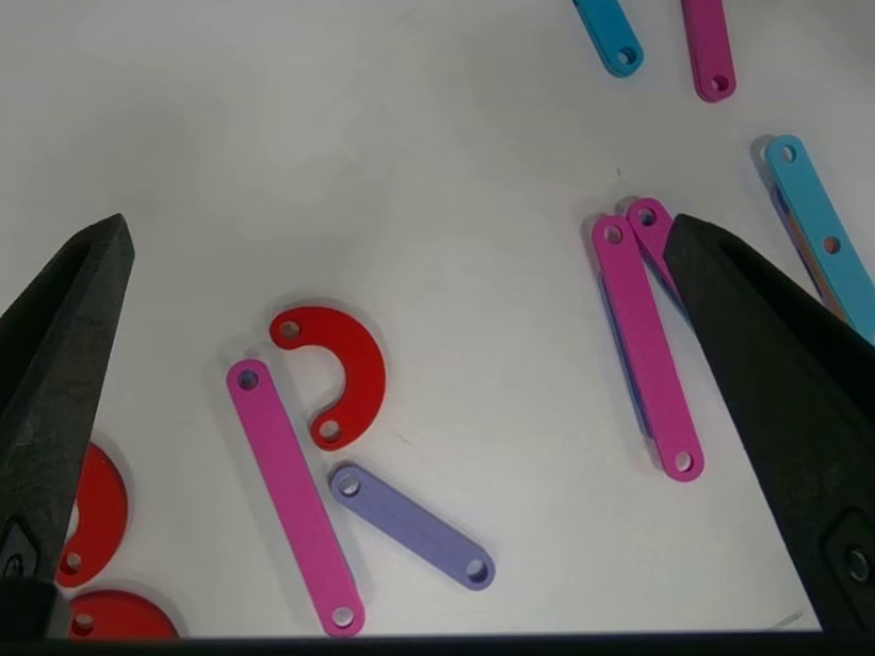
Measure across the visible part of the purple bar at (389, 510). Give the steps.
Actual size ≈ 9.1 cm
Endpoints: (331, 471), (492, 580)
Apparent size = sqrt((492 - 331)^2 + (580 - 471)^2) = 194 px
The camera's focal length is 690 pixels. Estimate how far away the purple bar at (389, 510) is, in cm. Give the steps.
Depth = focal length * actual size / apparent size = 690 * 9.1 / 194 = 32.4 cm
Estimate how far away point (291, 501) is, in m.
0.308
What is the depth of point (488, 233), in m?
0.340
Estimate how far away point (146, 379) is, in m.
0.322
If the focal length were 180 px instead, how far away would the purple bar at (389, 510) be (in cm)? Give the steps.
Depth = focal length * actual size / apparent size = 180 * 9.1 / 194 = 8.4 cm
